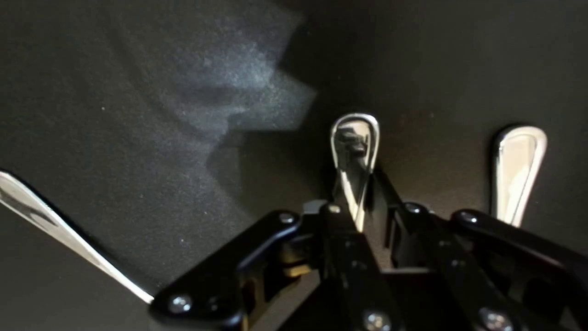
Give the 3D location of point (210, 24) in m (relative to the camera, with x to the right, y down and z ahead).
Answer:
(-0.037, -0.061, 0.145)

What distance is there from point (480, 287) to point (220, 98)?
0.412ft

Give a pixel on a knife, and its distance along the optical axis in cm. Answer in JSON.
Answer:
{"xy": [355, 138], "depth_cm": 16.1}

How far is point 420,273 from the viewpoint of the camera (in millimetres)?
95

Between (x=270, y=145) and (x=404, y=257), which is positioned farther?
(x=270, y=145)

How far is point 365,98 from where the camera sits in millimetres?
156

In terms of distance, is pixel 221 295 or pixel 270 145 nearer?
pixel 221 295

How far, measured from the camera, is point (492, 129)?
6.34 inches

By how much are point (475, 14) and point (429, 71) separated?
2.8 centimetres

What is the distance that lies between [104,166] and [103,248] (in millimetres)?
51

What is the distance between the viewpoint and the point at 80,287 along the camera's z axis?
0.647 feet

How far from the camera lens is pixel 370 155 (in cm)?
16.4

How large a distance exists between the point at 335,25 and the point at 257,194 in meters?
0.089

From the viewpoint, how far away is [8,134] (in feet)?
0.536

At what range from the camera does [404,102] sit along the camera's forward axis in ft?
0.514

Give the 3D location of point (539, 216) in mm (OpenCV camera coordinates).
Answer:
(128, 26, 177)

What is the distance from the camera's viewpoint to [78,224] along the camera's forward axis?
0.182 metres

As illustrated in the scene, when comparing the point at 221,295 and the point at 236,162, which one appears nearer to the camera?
the point at 221,295
